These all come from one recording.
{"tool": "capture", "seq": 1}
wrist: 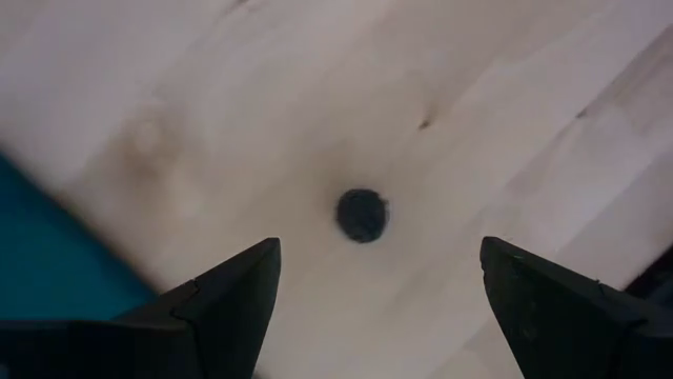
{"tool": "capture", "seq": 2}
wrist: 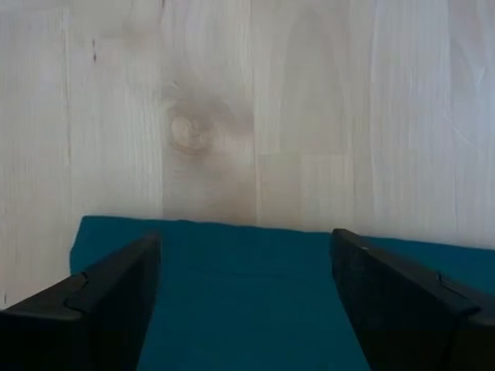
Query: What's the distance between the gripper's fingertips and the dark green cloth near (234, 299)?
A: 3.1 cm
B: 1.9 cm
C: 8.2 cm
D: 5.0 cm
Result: D
